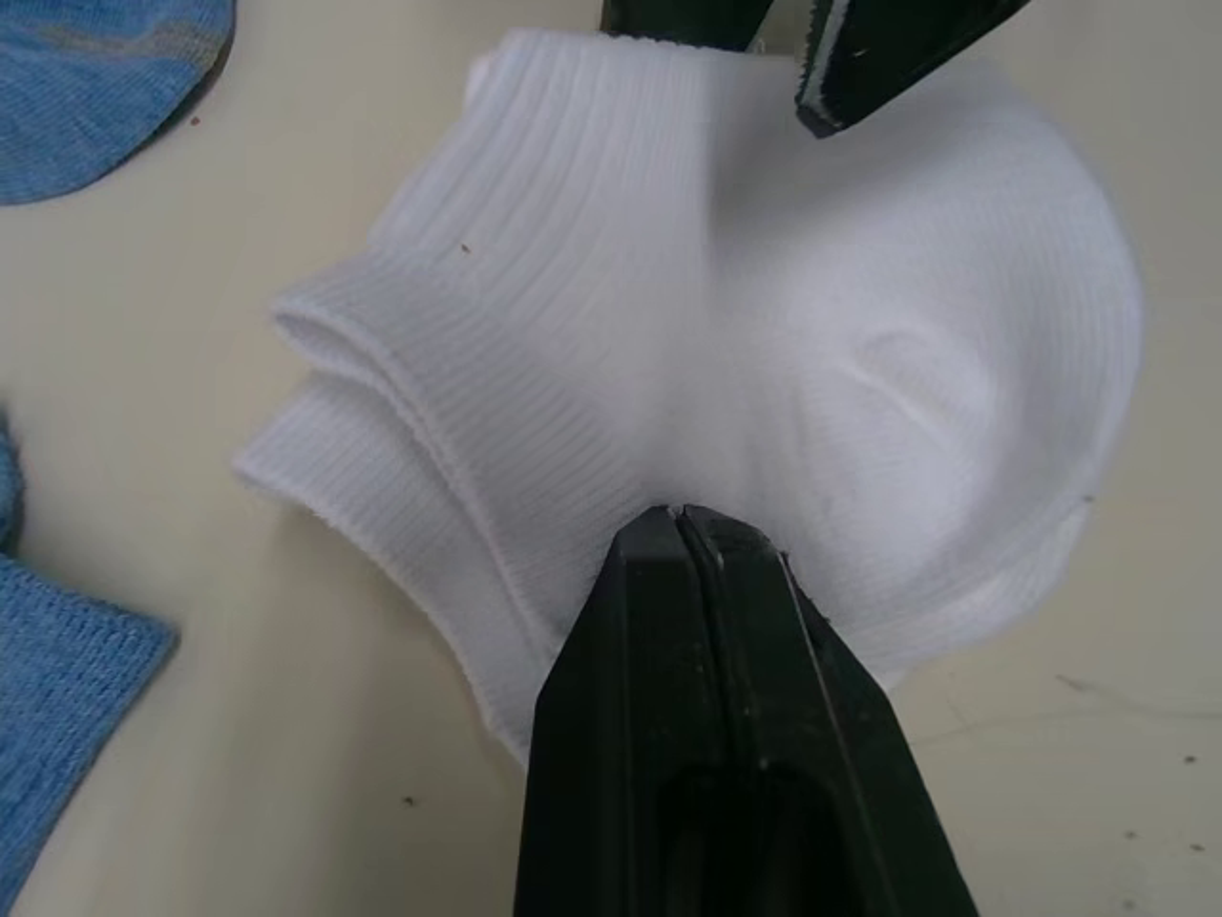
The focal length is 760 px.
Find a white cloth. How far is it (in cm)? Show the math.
Pixel: (638, 295)
Opposite edges: (464, 113), (977, 638)
Apparent size = √((977 − 464)² + (638 − 113)²) = 734 px
Actual size ≈ 9.4 cm
Distance = focal length × actual size ÷ apparent size = 760 × 9.4 ÷ 734 = 9.7 cm
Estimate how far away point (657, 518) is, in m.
0.085
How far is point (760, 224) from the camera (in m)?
0.108
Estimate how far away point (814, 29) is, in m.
0.084
